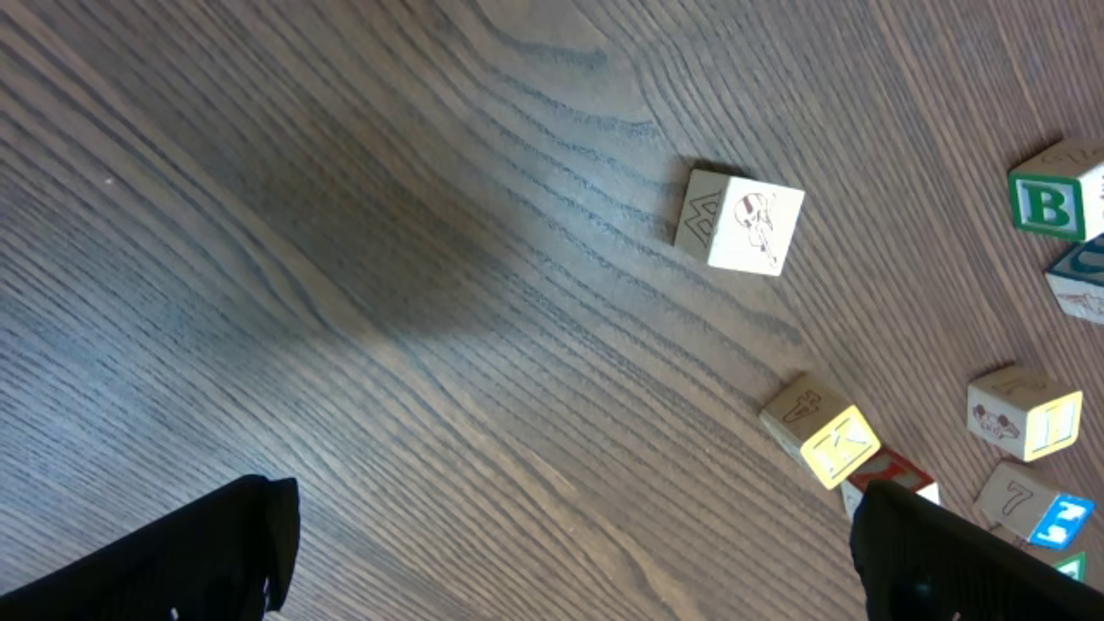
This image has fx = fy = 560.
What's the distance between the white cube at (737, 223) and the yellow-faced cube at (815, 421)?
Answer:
97 millimetres
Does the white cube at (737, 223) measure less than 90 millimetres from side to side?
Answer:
Yes
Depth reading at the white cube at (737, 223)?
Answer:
187 millimetres
